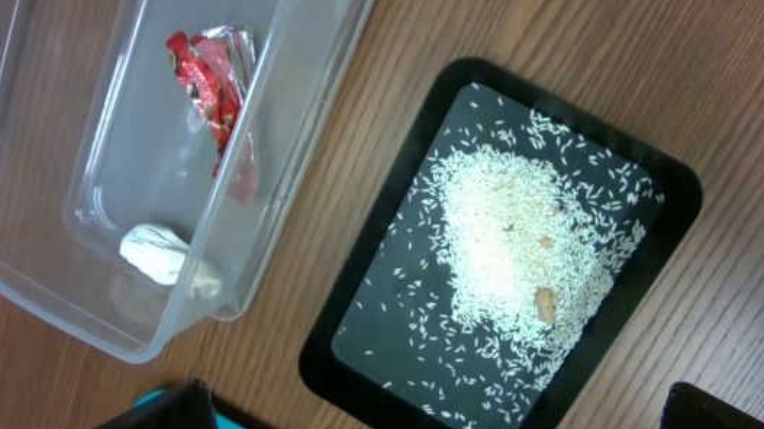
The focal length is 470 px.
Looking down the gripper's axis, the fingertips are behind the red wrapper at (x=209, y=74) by 11.6 inches.
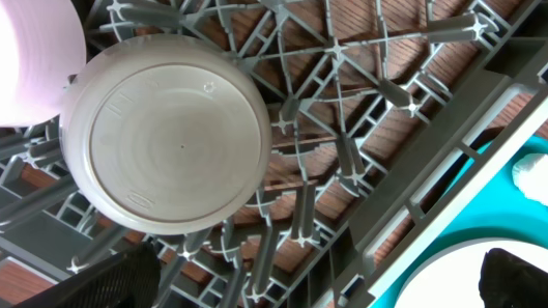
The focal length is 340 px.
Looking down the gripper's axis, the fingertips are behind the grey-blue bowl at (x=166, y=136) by 3.3 inches.
